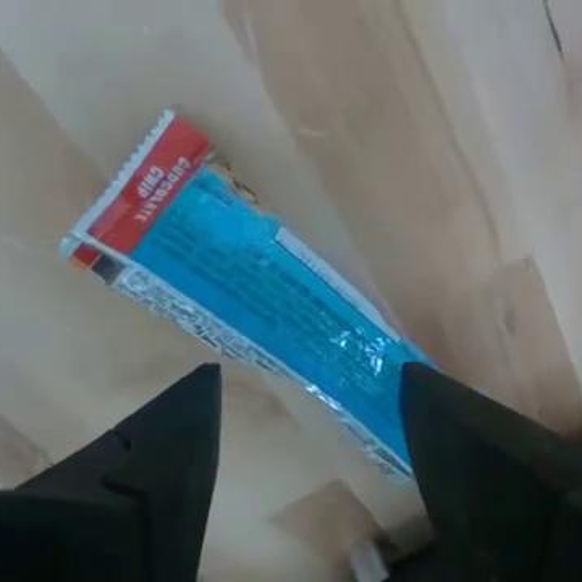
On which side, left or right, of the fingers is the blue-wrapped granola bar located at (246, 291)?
Left.
